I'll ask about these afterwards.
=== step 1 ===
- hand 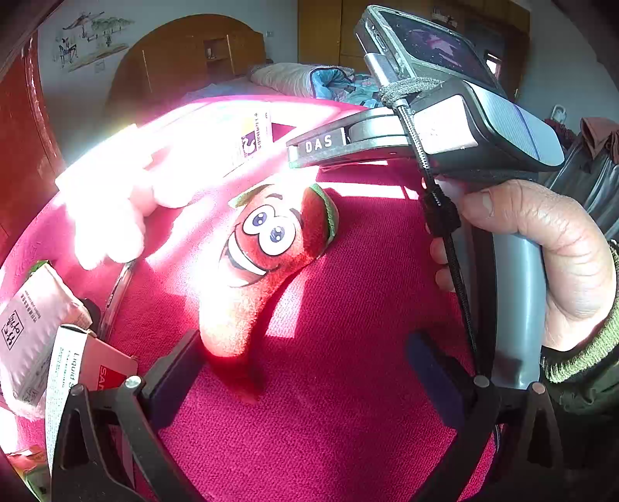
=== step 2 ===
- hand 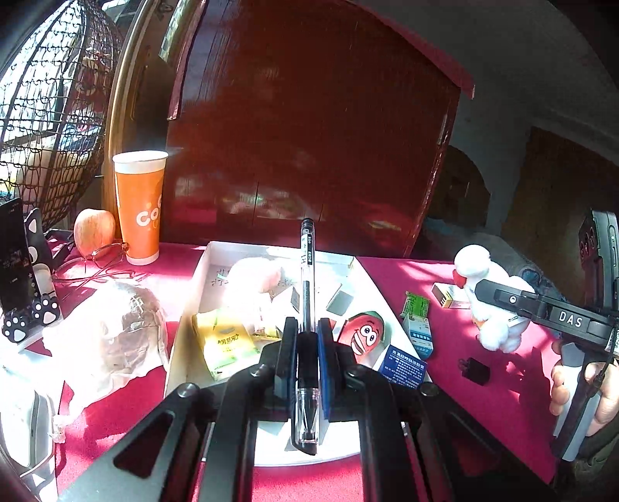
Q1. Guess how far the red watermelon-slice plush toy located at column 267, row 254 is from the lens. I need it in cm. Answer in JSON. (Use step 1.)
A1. {"estimate_cm": 10.1}

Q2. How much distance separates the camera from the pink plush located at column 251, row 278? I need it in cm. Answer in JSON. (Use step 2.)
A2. {"estimate_cm": 29.6}

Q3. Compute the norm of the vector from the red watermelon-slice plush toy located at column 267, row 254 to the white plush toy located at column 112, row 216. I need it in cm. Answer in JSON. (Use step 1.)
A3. {"estimate_cm": 11.1}

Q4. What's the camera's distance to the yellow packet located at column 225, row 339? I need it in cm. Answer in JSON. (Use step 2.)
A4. {"estimate_cm": 21.4}

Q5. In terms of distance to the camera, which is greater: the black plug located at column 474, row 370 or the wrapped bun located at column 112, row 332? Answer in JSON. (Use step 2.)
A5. {"estimate": "black plug"}

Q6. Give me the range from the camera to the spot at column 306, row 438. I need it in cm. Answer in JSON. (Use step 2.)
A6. {"estimate_cm": 8.3}

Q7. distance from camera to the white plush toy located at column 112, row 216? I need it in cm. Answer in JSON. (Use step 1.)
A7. {"estimate_cm": 11.3}

